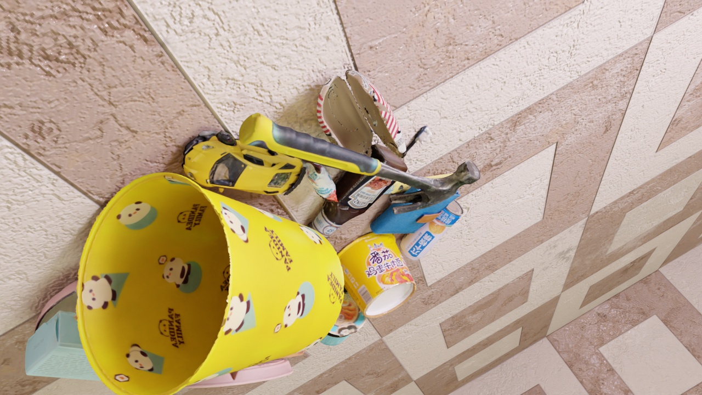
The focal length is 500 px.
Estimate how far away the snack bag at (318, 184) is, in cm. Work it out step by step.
Opposite edges: (310, 162), (332, 201)
Actual span across the line of sight ≈ 6.1 cm
Apparent span = √((332 - 310)² + (201 - 162)²) = 45 px
Distance = focal length · actual span / apparent span = 500 · 6.1 / 45 = 67.8 cm
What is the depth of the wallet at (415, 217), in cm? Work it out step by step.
Opposite edges: (370, 228), (459, 195)
Actual span across the line of sight ≈ 16.3 cm
Apparent span = √((459 - 370)² + (228 - 195)²) = 95 px
Distance = focal length · actual span / apparent span = 500 · 16.3 / 95 = 85.8 cm
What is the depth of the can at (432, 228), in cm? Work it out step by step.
Opposite edges: (403, 254), (463, 210)
Actual span across the line of sight ≈ 13.9 cm
Apparent span = √((463 - 403)² + (254 - 210)²) = 74 px
Distance = focal length · actual span / apparent span = 500 · 13.9 / 74 = 93.9 cm
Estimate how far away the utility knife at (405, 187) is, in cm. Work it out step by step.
Opposite edges: (392, 185), (451, 175)
Actual span across the line of sight ≈ 10.1 cm
Apparent span = √((451 - 392)² + (185 - 175)²) = 60 px
Distance = focal length · actual span / apparent span = 500 · 10.1 / 60 = 84.2 cm
